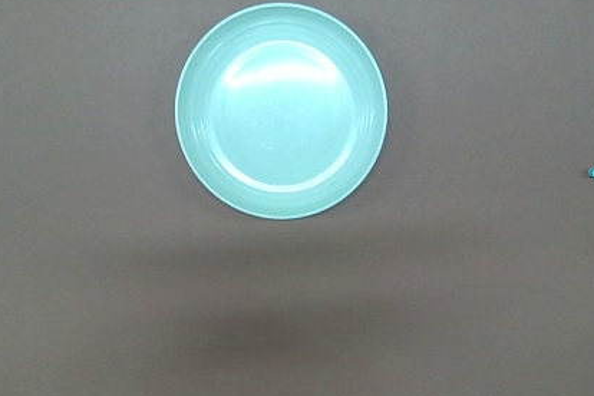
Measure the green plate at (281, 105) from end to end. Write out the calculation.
Actual span: about 19.7 cm
Endpoints: (206, 186), (356, 36)
Apparent span = sqrt((356 - 206)^2 + (186 - 36)^2) = 212 px
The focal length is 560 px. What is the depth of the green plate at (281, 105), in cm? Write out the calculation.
Distance = focal length * actual span / apparent span = 560 * 19.7 / 212 = 52.0 cm
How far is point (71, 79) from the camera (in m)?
0.53
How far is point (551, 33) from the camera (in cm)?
52.9
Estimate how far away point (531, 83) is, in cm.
53.8
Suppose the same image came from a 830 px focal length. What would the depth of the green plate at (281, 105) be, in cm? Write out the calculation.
Distance = focal length * actual span / apparent span = 830 * 19.7 / 212 = 77.1 cm
